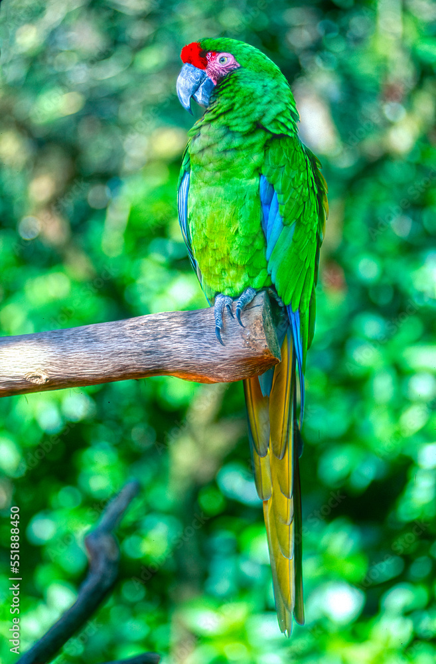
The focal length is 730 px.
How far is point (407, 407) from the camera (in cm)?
118.1
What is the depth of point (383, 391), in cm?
117.8
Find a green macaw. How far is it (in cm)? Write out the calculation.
Pixel: (256, 251)
Endpoints: (233, 42), (289, 633)
Span in the image = sqrt((289 - 233)^2 + (633 - 42)^2) = 594 px
Real span ≈ 69.0 cm
Depth = focal length * real span / span in the image = 730 * 69.0 / 594 = 84.8 cm
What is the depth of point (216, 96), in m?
0.872
